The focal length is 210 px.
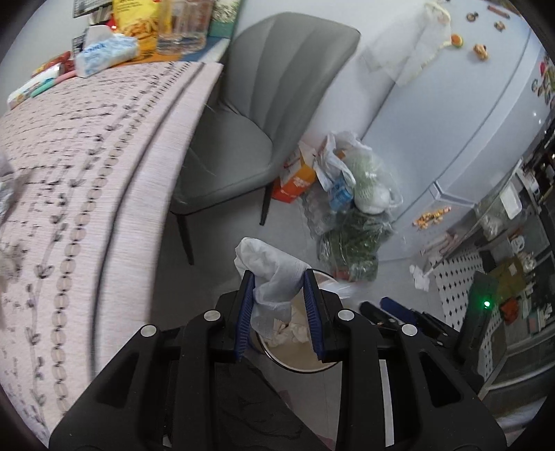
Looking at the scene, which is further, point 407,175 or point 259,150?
point 407,175

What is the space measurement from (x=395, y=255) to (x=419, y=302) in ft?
1.210

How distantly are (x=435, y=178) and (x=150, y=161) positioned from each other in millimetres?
829

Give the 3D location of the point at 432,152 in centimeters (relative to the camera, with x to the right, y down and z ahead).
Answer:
(57.6, -26.1, 60.7)

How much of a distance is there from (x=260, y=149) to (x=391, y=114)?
646mm

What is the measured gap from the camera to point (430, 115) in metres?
0.576

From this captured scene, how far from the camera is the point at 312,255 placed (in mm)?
1026

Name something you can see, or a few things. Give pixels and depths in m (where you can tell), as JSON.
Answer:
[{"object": "crumpled white tissue", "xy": [272, 273], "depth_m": 0.124}, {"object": "round trash bin", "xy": [295, 361]}, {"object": "tissue pack", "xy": [103, 52]}]

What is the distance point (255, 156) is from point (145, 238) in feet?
1.811

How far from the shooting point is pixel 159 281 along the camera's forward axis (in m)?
0.761

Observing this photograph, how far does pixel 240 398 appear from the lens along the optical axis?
0.207 m

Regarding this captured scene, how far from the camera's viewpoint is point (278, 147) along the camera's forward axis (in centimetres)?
59.7

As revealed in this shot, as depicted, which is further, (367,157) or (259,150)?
(367,157)

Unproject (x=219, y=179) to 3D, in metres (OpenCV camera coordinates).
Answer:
(-0.153, -0.115, 0.547)

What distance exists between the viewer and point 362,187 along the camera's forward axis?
0.778 metres

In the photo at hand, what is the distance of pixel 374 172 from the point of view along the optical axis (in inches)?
30.09

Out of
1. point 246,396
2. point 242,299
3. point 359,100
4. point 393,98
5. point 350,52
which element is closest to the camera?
point 242,299

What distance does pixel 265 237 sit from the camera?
100.4cm
